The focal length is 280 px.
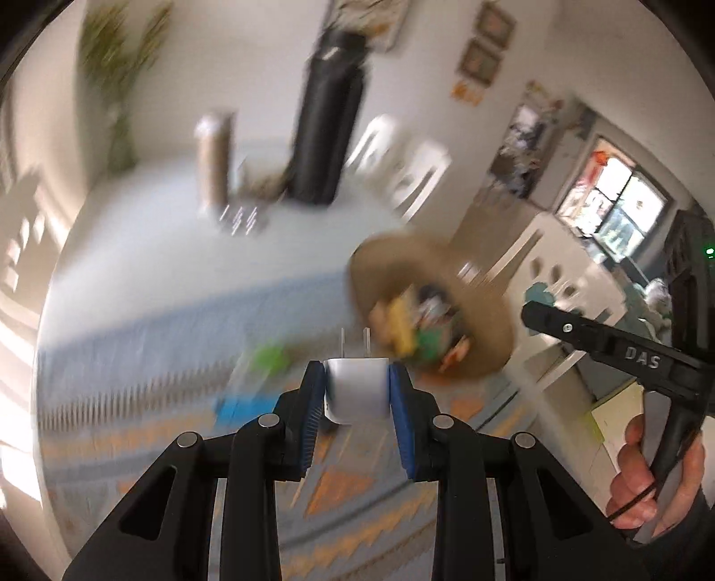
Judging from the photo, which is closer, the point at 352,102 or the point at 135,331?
the point at 135,331

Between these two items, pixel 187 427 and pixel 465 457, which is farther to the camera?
pixel 187 427

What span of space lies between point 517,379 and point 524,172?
14.735 feet

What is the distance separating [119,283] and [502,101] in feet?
5.514

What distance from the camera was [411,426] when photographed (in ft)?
0.259

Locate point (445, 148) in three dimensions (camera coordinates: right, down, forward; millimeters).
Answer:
(443, -730, 1150)

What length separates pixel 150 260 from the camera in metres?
0.354

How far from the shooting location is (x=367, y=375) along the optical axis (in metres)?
0.113

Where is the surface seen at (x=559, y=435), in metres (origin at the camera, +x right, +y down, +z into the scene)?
(0.338, 0.227, 0.316)

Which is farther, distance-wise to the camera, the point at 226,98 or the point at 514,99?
the point at 514,99

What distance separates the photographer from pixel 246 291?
1.202 ft

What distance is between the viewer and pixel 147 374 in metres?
0.246

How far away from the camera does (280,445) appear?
0.234ft

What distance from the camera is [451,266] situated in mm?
449

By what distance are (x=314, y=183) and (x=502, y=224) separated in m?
3.140

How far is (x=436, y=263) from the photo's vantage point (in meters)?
0.455

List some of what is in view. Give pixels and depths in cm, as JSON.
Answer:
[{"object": "blue patterned table runner", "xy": [138, 361], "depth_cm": 25.0}, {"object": "white plug adapter", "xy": [356, 390], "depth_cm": 11.2}, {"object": "green toy", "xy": [270, 357], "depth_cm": 30.9}]

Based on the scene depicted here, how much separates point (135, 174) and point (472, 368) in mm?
886
